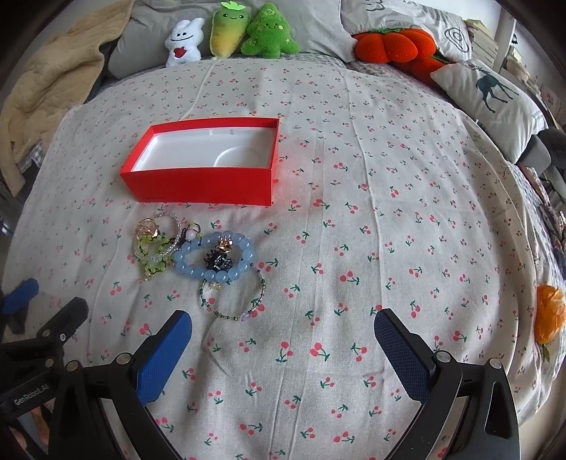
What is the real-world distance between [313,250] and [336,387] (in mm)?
128

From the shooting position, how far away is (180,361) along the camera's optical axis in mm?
153

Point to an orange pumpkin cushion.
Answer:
[393,44]

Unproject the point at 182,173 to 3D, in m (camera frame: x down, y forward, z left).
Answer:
(-0.075, 0.190, 0.100)

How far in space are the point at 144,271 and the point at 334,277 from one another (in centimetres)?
19.2

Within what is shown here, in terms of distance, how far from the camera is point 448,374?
50 millimetres

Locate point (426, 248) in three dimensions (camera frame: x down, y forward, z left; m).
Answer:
(0.000, 0.217, -0.167)

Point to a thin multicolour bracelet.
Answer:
(230, 315)

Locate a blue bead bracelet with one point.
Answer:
(183, 263)

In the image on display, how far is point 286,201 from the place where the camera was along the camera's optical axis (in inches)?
9.37

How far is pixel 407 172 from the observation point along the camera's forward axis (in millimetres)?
271

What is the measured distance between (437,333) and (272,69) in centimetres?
51.6

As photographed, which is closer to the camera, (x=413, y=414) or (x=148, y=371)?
(x=148, y=371)

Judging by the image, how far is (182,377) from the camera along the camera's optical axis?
146 mm

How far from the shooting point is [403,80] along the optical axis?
43.3 cm

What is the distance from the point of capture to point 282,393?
0.145 metres

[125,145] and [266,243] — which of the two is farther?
[125,145]

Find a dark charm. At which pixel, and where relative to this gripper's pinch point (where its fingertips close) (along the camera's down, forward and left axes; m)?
(217,262), offset (-0.024, 0.067, 0.064)

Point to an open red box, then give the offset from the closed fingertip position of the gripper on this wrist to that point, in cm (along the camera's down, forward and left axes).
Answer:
(202,183), offset (-10.3, 7.5, 8.4)

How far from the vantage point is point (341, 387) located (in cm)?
14.9

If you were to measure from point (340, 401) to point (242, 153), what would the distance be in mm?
262

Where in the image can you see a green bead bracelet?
(151,252)
